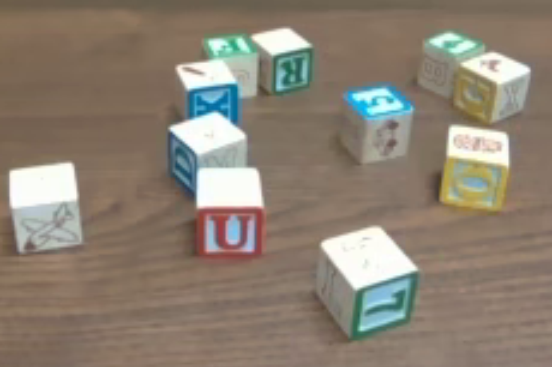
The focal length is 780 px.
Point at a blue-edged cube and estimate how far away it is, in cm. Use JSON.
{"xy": [375, 113], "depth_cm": 41.8}
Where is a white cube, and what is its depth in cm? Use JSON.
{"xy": [46, 197], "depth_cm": 35.6}
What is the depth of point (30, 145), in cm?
45.1
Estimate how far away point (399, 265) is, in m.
0.317
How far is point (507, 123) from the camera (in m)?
0.470
